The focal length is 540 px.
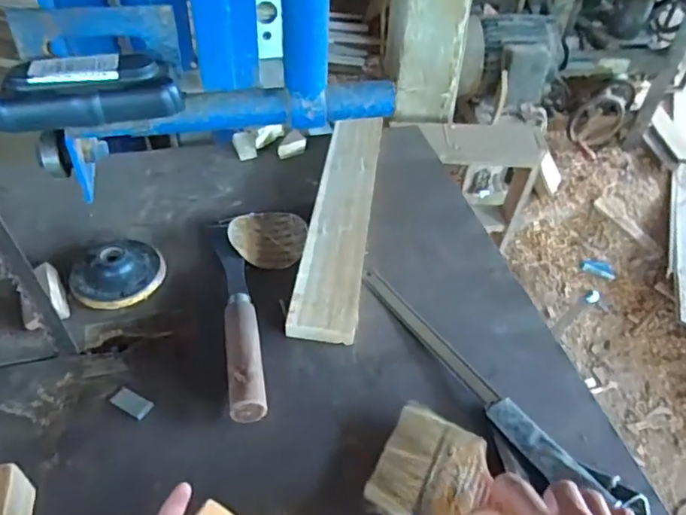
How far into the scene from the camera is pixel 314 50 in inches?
14.40

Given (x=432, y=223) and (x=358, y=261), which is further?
(x=432, y=223)

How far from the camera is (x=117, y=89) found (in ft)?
1.074

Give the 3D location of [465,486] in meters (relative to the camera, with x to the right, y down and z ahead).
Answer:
(0.095, 0.178, 0.424)

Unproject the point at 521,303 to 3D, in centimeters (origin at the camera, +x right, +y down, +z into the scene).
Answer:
(18.9, 4.8, 57.6)

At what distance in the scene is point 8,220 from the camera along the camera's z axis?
24.72 inches

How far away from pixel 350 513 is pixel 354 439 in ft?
0.189

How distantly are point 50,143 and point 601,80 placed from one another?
6.607 feet

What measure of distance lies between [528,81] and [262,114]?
1.263 meters

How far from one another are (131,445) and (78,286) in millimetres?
189

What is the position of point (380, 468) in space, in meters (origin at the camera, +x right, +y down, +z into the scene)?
(0.030, 0.168, 0.433)

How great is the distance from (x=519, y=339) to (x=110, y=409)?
38.3 cm

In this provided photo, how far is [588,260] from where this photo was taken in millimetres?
1779

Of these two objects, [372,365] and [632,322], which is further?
[632,322]

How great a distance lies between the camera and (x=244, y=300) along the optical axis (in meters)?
0.533

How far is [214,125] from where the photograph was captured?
37.7 centimetres

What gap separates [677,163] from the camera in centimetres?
207.6

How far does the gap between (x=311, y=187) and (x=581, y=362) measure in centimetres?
114.0

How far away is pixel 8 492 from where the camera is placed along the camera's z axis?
1.221 feet

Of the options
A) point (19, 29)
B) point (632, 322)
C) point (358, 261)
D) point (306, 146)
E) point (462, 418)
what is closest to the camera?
point (19, 29)

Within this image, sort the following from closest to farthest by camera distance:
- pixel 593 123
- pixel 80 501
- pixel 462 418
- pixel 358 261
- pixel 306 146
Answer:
1. pixel 80 501
2. pixel 462 418
3. pixel 358 261
4. pixel 306 146
5. pixel 593 123

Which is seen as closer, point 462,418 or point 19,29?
point 19,29

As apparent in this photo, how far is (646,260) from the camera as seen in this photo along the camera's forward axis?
177.1cm
